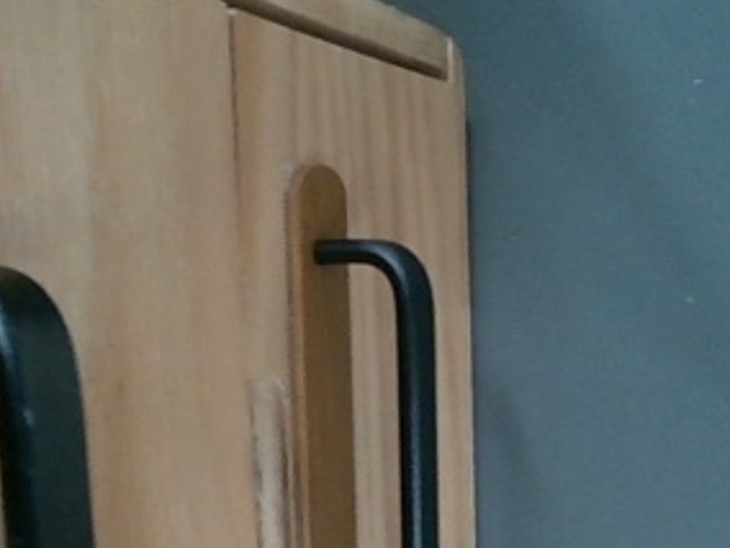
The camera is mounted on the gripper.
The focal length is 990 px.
**What distance is there between the spot at (582, 387) and the spot at (646, 171)? (Unit: centimeters)**
9 cm.

**Can you tell how far the spot at (523, 364) is from the camera? (Unit: centimeters)**
40 cm.

**Need the closer of the spot at (50, 178) and the spot at (471, 461) to the camera.**
The spot at (50, 178).

**Could you estimate how far the spot at (335, 402) is from the camera? (Unit: centimeters)**
29 cm.

**distance camera the spot at (646, 171)
(Unit: centimeters)**
38 cm.

**how far apart the spot at (523, 364) and the spot at (713, 495)
(Unit: centimeters)**
9 cm.

**Camera distance of the spot at (582, 387)? (Unit: centimeters)**
39 cm.

